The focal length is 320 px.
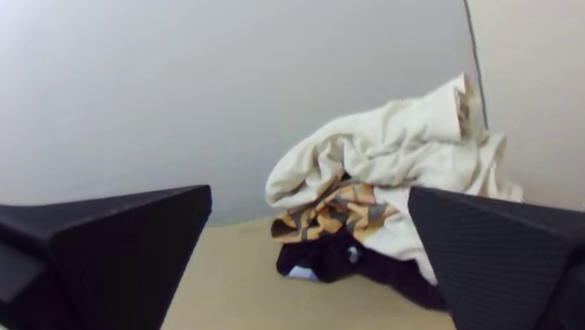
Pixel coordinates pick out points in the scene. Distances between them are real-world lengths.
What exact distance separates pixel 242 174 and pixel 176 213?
535mm

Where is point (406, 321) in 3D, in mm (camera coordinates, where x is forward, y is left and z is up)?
(262, -102, -150)

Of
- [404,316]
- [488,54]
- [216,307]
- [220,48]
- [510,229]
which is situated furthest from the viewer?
[488,54]

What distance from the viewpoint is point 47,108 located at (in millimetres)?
530

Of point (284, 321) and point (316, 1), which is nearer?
point (284, 321)

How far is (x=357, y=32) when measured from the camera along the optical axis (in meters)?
0.597

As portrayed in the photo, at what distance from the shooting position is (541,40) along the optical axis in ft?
2.207

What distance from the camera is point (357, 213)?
0.331 meters

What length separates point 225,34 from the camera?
0.561 metres

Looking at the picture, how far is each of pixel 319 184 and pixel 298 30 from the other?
14.50 inches

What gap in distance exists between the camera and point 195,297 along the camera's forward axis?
36.8 centimetres

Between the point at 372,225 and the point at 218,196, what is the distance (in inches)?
14.98

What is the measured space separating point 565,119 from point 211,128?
41.02 inches

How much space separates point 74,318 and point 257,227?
0.505m

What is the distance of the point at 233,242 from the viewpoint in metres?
0.507

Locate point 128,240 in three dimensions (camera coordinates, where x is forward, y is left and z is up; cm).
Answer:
(6.6, 3.8, -1.9)

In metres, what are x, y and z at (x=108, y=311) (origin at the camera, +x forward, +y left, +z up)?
(0.058, 0.041, -0.035)

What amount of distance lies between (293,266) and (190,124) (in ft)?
1.137

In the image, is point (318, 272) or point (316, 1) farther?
point (316, 1)

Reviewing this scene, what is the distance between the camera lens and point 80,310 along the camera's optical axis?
0.163ft

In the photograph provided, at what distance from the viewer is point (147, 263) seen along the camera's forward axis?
0.241ft

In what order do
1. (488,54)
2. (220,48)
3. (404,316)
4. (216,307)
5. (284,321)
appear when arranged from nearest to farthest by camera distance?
1. (404,316)
2. (284,321)
3. (216,307)
4. (220,48)
5. (488,54)

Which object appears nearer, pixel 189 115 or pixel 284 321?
pixel 284 321
